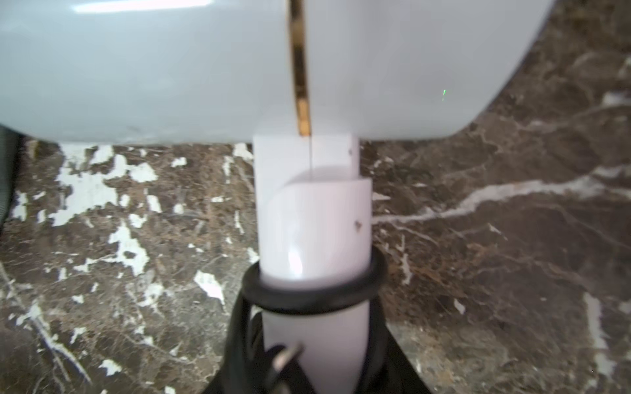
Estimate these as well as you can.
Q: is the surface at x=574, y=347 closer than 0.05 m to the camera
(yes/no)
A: No.
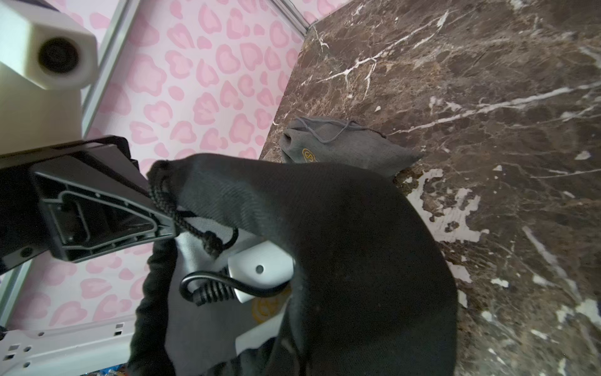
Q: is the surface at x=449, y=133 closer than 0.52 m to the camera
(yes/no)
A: Yes.
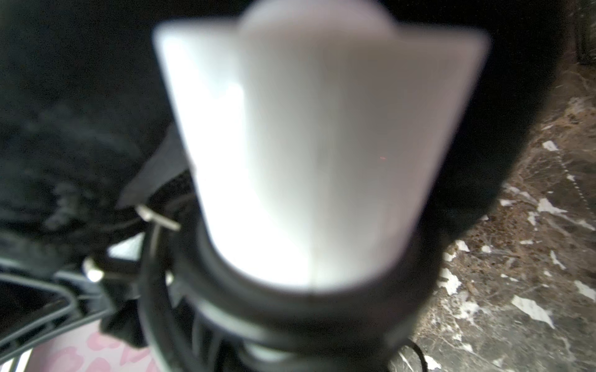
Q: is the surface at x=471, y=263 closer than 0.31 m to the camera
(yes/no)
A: Yes.
